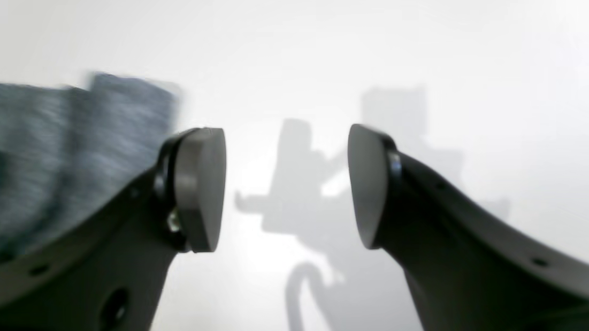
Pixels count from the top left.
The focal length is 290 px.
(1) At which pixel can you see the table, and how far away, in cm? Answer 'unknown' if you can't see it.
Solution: column 314, row 205, 21.6 cm
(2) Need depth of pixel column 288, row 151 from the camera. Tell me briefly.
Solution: Pixel column 288, row 151 has a depth from the camera of 21.9 cm.
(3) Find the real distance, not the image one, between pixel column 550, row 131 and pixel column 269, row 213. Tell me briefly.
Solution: The distance separating pixel column 550, row 131 and pixel column 269, row 213 is roughly 20.2 cm.
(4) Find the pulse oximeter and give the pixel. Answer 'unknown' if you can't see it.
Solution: unknown
